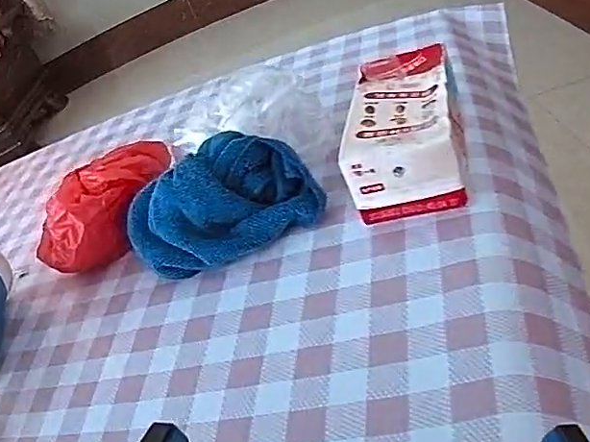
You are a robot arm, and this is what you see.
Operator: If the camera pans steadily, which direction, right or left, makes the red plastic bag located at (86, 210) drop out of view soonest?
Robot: Right.
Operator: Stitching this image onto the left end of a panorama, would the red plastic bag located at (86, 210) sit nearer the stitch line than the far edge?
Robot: No.
